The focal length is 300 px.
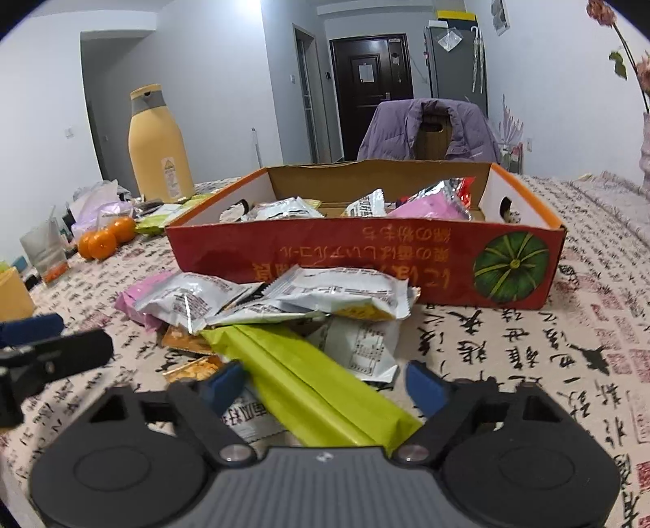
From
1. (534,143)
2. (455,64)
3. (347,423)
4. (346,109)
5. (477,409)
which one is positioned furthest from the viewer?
(346,109)

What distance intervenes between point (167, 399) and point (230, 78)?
10.270 feet

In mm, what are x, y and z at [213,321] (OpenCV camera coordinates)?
(-72, 18, 182)

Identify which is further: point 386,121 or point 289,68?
point 289,68

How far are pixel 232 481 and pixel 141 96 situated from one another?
75.6 centimetres

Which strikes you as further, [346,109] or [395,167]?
[346,109]

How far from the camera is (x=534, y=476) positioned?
1.59 inches

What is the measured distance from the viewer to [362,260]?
21.2cm

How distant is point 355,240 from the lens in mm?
203

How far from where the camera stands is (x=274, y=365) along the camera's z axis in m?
0.13

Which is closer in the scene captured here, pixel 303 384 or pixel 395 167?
pixel 303 384

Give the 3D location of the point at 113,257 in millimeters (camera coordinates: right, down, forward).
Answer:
(-354, -61, 411)

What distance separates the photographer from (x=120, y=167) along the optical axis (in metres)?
3.09

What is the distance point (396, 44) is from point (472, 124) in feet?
12.52

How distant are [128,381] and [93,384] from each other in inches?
1.57

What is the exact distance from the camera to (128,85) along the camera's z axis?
93.98 inches

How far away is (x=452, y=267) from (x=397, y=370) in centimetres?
8.1

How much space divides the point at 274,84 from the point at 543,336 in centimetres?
299.2

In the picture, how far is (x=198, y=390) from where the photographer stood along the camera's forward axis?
90mm

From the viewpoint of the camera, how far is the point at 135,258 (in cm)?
38.5

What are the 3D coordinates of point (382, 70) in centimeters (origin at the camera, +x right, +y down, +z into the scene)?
(84.9, -332.9, 356.1)

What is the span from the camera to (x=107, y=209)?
19.12 inches

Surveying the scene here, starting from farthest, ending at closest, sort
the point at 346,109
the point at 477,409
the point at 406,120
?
the point at 346,109
the point at 406,120
the point at 477,409
